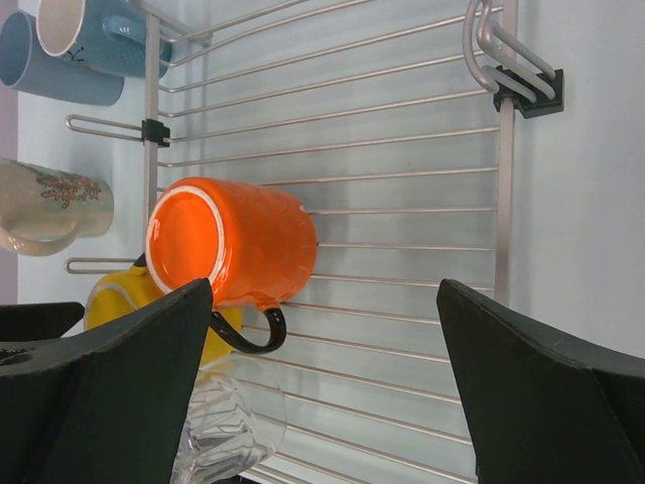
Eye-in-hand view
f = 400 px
Relative to where the hand is now, is the rack @ (x=395, y=156) left or right?
right
In this image, is the cup @ (x=27, y=71) less than 60 centimetres from the tips of the fingers?
yes
My fingers vs the orange mug @ (x=243, y=236): how far apart, left to right (centimeters)?
left by 4.7
How far is the orange mug @ (x=243, y=236) in front of your fingers, counting only the gripper's forward direction (centimeters)? Digits only.
6.5
What advance is still needed to bring the fingertips level with the rack @ (x=395, y=156) (centimeters)? Digits only.
16.4
